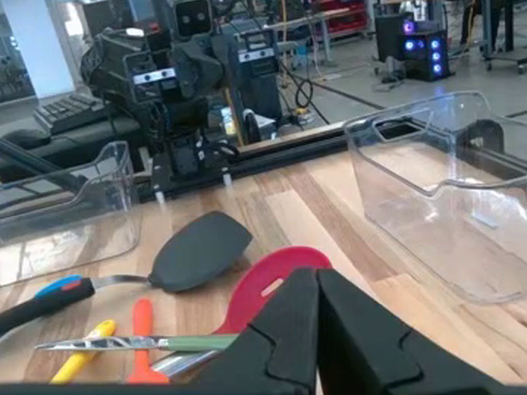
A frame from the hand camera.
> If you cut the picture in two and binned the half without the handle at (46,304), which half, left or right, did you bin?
right
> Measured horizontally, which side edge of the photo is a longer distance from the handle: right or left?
right
